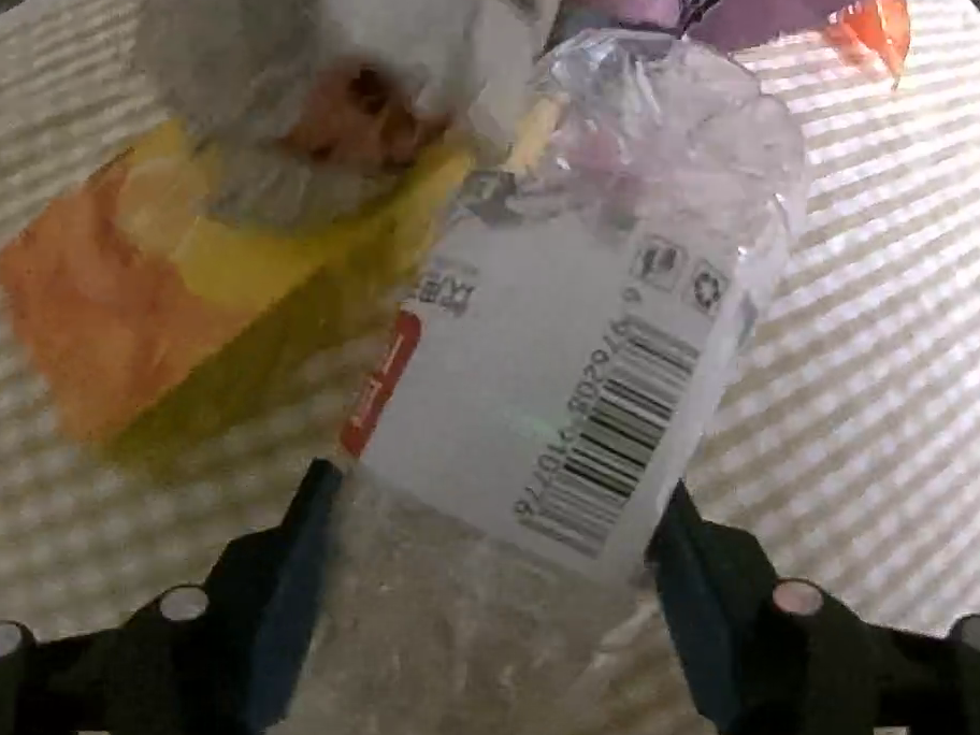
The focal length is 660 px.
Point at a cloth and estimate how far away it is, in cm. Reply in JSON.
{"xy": [960, 419], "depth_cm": 16.8}
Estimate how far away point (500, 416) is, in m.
0.095
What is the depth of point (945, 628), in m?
0.141
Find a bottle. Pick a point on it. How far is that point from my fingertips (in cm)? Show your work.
Where the fingertips would meet: at (492, 478), depth ≈ 13.1 cm
Bottle: at (524, 434), depth ≈ 9.5 cm
Forward = object depth − fingertip depth = 9.5 − 13.1 = -3.6 cm
Right of the fingertips ≈ 0.5 cm
Down from the fingertips ≈ -1.6 cm
Straight-line distance = √(forward² + right² + down²) = √((-3.6)² + 0.5² + (-1.6)²) = 4.0 cm
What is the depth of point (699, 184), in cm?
10.1
